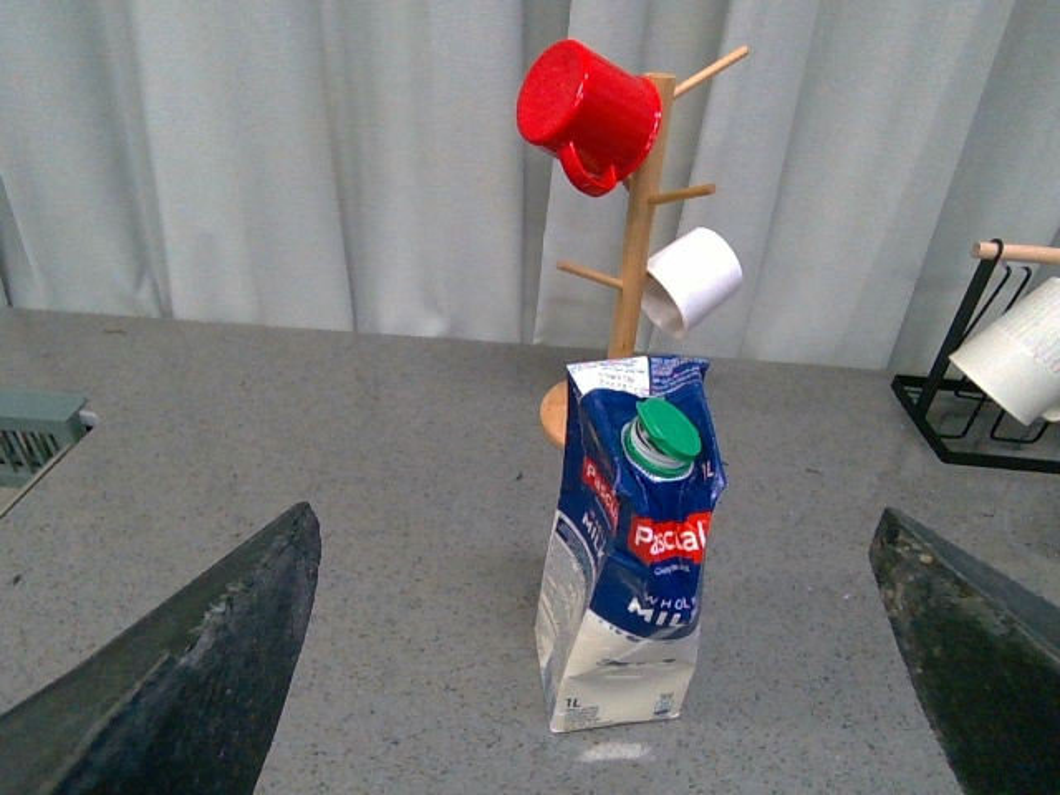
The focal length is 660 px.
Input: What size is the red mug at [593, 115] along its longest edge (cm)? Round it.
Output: It measures roughly 9 centimeters.
